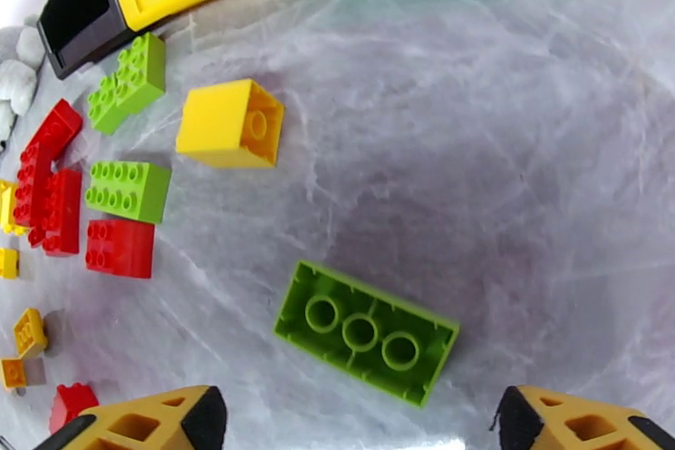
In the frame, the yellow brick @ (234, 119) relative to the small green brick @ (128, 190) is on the right.
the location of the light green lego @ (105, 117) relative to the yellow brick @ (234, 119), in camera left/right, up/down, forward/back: 5 inches to the left, 1 inch up and 2 inches forward
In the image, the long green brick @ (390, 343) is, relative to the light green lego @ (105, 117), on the right.
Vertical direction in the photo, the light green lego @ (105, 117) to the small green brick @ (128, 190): down.
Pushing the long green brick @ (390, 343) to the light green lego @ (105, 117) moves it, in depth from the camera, farther
